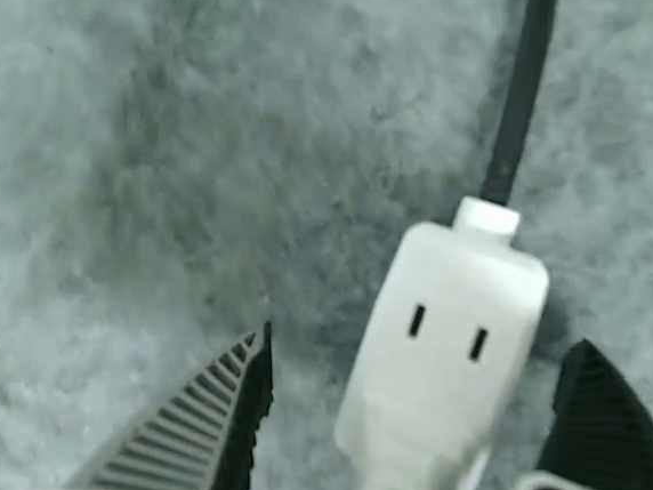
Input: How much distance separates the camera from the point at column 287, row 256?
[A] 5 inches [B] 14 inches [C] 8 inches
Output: A
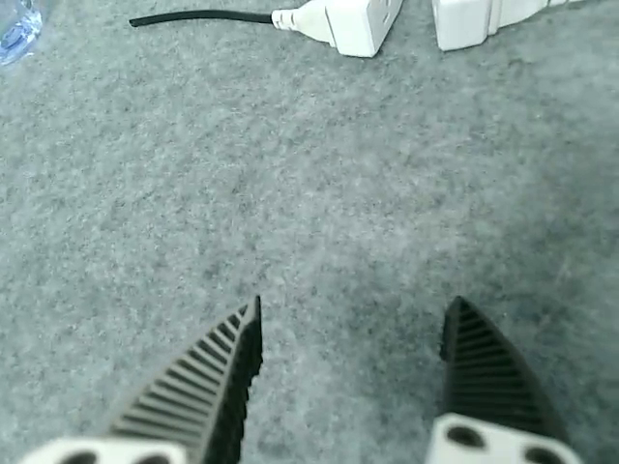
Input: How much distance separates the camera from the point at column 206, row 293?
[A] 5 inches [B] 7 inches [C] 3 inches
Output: B
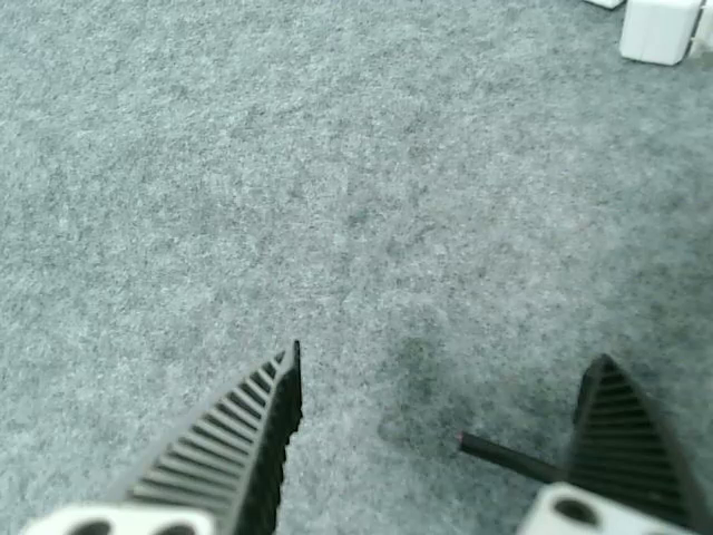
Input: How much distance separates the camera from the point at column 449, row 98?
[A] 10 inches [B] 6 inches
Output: B
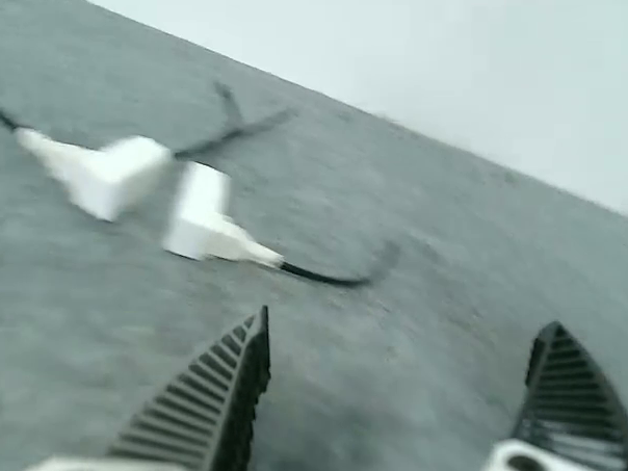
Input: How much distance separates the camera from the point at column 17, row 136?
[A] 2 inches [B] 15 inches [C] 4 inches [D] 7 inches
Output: D
